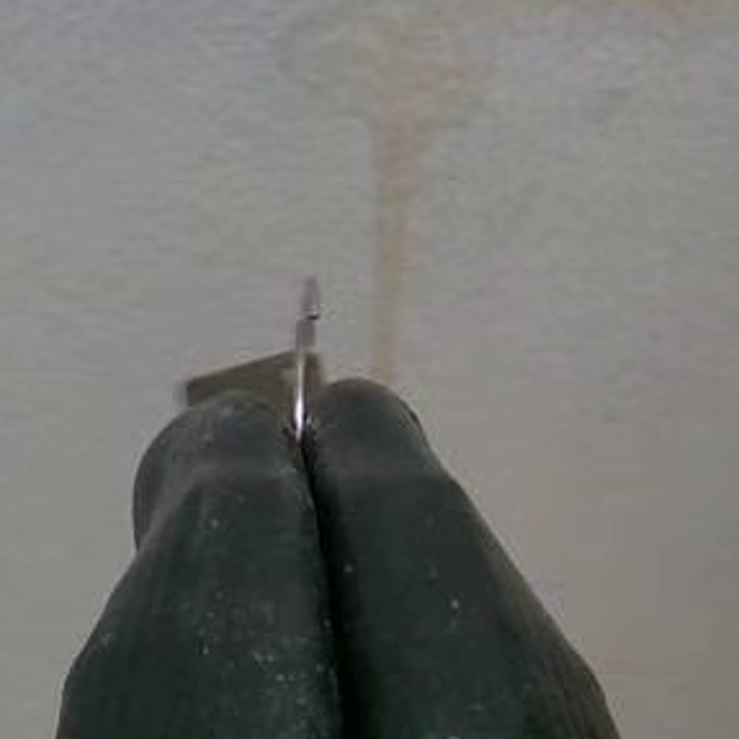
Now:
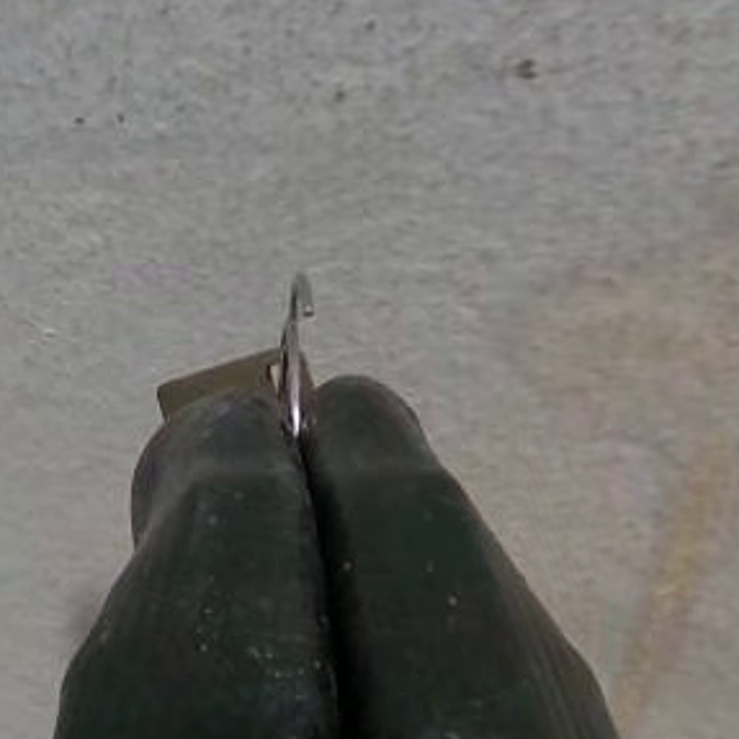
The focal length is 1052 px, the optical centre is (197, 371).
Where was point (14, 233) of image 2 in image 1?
[36, 14]
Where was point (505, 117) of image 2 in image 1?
out of view
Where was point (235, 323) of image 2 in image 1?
[149, 58]
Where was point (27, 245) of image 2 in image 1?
[43, 21]
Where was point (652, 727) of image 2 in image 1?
[400, 312]
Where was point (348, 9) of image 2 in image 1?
out of view
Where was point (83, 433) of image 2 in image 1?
[73, 133]
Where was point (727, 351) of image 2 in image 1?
[390, 59]
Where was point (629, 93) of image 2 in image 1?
out of view
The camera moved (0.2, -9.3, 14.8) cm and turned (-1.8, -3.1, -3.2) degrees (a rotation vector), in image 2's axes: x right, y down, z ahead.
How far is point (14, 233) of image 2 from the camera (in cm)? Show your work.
In image 1: (36, 14)
Lens distortion: small
Without the rotation = (36, 14) rotated by (1.8, 3.1, 3.2) degrees = (113, -28)
Shift in y = -28 - 233 = -261 px
Pixels from centre = -28 - 371 = -399 px
Depth = (focal length * move down - pixels from centre * move ahead) / shift = (1052 * (-9.3) - (-399) * 14.8) / (-261) = (-9783.6 - (-5905.2)) / (-261) = -3878.4 / (-261) = 14.9 cm
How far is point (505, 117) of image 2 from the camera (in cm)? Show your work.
In image 1: out of view, so can't triangulate
Depth: about 13.0 cm
